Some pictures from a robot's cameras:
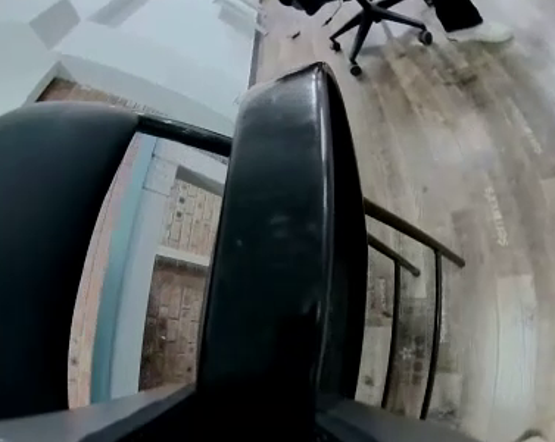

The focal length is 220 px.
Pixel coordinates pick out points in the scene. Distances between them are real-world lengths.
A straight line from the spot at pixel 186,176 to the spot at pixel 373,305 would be 68.0 centimetres long.
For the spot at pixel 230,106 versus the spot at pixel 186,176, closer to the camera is the spot at pixel 186,176.
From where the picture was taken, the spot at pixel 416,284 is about 62.8 centimetres away.
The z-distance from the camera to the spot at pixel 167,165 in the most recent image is 39.0 centimetres.
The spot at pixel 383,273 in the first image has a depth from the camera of 71.7 centimetres.
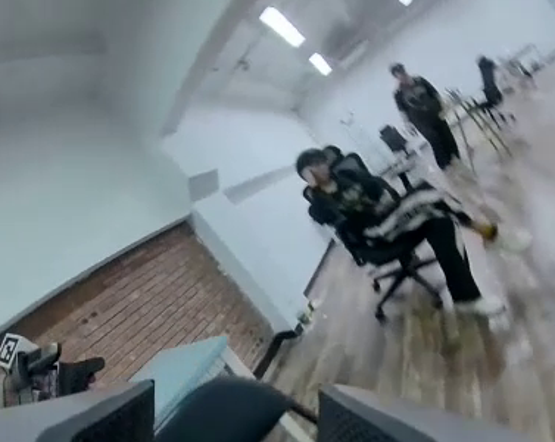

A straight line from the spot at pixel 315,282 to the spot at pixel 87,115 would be 308.2 centimetres long.
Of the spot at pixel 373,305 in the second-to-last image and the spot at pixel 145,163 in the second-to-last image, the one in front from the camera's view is the spot at pixel 145,163 in the second-to-last image.
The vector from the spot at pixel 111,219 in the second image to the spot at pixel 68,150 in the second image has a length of 75.0 centimetres.
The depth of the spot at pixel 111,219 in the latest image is 126.2 centimetres.
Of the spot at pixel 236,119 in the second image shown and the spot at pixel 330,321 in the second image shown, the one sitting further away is the spot at pixel 236,119 in the second image shown.
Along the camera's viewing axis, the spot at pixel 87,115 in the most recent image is 160.8 centimetres out.
